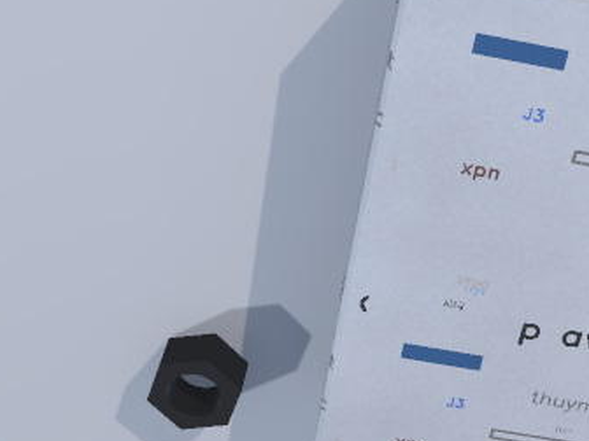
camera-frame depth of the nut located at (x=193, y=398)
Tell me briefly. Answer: 22.6 centimeters.
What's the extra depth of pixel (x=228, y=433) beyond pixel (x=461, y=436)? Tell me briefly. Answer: I'd say 3.3 centimeters.
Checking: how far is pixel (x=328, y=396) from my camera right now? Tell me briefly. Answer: I'd estimate 19.9 centimeters.
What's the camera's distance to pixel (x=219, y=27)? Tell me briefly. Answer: Approximately 18.7 centimeters.
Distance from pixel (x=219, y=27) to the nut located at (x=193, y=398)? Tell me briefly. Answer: It's about 7.7 centimeters.
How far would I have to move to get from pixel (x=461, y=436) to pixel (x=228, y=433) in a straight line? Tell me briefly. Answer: It's about 5.5 centimeters.
